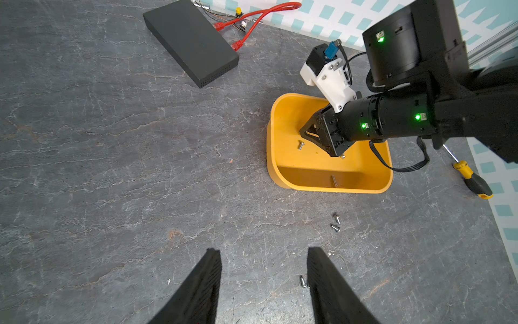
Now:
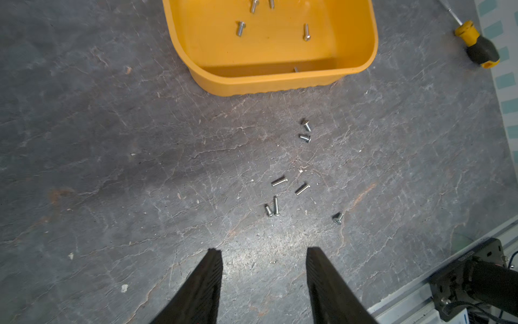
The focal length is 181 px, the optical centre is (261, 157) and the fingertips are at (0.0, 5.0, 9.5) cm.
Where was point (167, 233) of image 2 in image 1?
[230, 281]
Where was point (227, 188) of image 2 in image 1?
[276, 255]
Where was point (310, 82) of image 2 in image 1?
[344, 191]
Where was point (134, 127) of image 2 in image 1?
[226, 197]
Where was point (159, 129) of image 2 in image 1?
[240, 202]
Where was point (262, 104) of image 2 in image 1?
[307, 196]
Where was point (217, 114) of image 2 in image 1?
[277, 198]
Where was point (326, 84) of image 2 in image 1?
[353, 192]
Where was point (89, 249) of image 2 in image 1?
[180, 279]
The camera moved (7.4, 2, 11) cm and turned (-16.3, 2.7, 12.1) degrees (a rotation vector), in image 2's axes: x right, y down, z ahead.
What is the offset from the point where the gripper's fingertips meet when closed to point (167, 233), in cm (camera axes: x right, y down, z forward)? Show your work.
Same point in image 1: (230, 281)
Lens distortion: small
Corrected for the turn = (230, 281) rotated by (16.3, -2.7, -12.1) degrees = (244, 221)
Shift in x = 244 − 167 = 77 px
Pixels from centre = 244 − 261 = -17 px
Depth = (focal length × move right − pixels from centre × move ahead) ÷ shift = (181 × 7.4 − (-17) × 11) ÷ 77 = (1339.4 − (-187)) ÷ 77 = 1526.4 ÷ 77 = 19.8 cm
Right of the camera ≈ -10.2 cm
Down from the camera ≈ 7.9 cm
Offset = (right, down, depth) − fingertips = (-10.2, 7.9, 19.8) − (0.0, 5.0, 9.5) = (-10.2, 2.9, 10.3) cm
Between the fingers? no
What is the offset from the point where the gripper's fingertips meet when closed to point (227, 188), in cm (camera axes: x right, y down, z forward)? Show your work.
Same point in image 1: (276, 255)
Lens distortion: small
Corrected for the turn = (276, 255) rotated by (16.3, -2.7, -12.1) degrees = (279, 192)
Shift in x = 279 − 227 = 52 px
Pixels from centre = 279 − 261 = 18 px
Depth = (focal length × move right − pixels from centre × move ahead) ÷ shift = (181 × 7.4 − 18 × 11) ÷ 52 = (1339.4 − 198) ÷ 52 = 1141.4 ÷ 52 = 22.0 cm
Right of the camera ≈ -4.1 cm
Down from the camera ≈ 3.6 cm
Offset = (right, down, depth) − fingertips = (-4.1, 3.6, 22.0) − (0.0, 5.0, 9.5) = (-4.1, -1.4, 12.5) cm
Between the fingers? no
